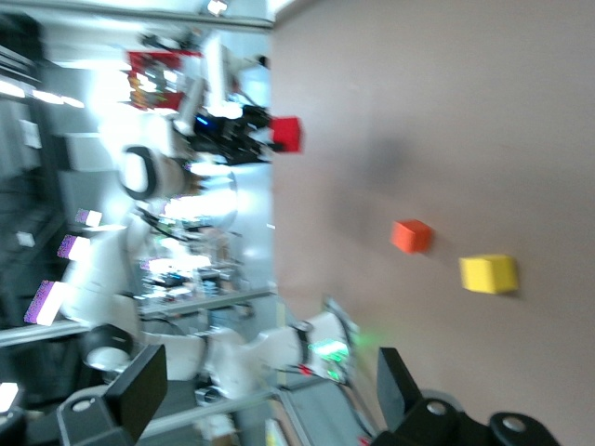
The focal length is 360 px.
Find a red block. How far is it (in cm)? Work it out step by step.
Position in the image: (286, 135)
Endpoints: (286, 117), (286, 152)
Size in the image = 152 - 117 = 35 px
Real size: about 6.2 cm
Depth = focal length * real size / size in the image = 360 * 6.2 / 35 = 63.8 cm
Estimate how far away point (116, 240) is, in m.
0.64
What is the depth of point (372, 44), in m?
0.82
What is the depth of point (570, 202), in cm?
45.7
